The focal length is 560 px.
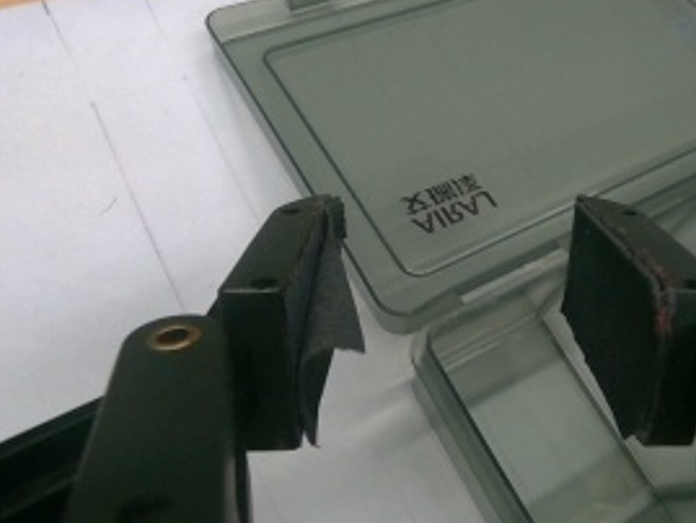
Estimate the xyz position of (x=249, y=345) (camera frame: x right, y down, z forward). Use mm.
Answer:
(-14, 12, 85)

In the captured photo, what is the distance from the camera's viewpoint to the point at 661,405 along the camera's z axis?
0.081 meters

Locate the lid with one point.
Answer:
[523,84]

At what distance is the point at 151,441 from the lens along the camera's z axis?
0.207ft

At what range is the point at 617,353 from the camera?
9.2cm

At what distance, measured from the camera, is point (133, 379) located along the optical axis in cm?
7.3

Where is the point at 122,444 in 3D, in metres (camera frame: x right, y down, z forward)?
(-0.024, 0.019, 0.063)

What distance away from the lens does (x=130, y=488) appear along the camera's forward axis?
5.7 centimetres

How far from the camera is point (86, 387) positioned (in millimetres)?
205

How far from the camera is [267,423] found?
3.47 inches

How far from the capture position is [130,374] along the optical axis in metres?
0.074
